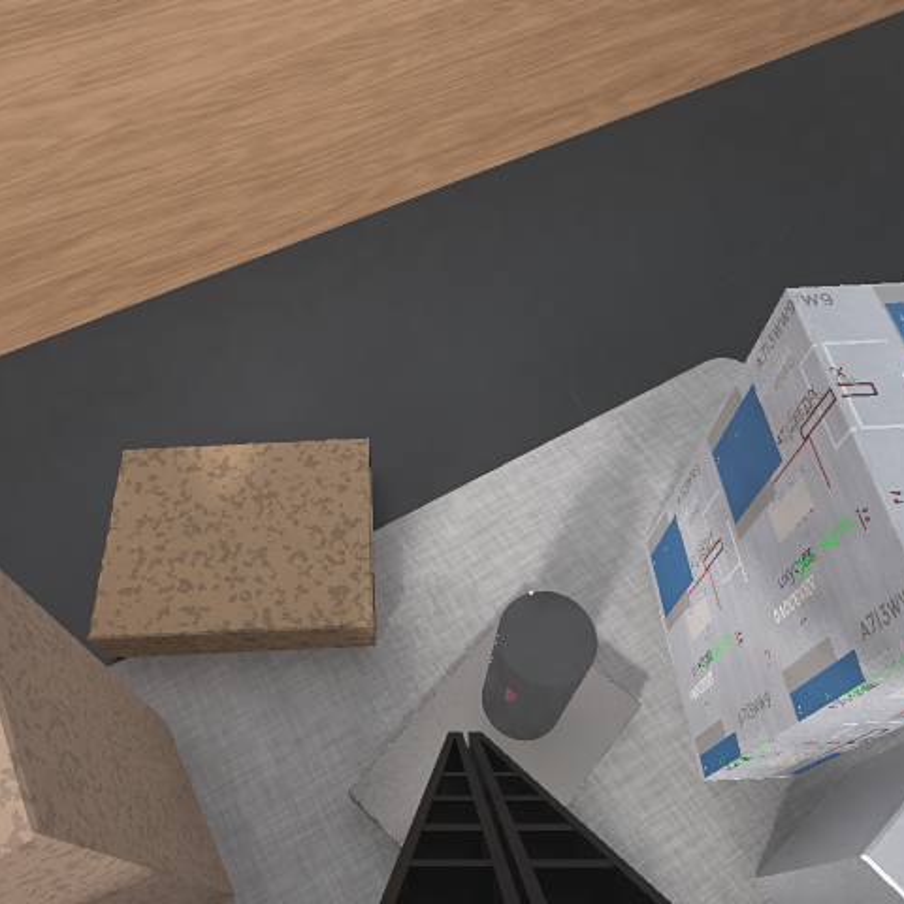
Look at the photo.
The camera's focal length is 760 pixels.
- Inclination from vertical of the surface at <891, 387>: 90°
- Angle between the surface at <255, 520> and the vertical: 90°
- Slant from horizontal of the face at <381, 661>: 0°
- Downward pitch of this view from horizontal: 57°
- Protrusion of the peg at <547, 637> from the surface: 57 mm
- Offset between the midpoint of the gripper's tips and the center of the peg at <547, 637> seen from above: 44 mm
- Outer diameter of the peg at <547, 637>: 25 mm
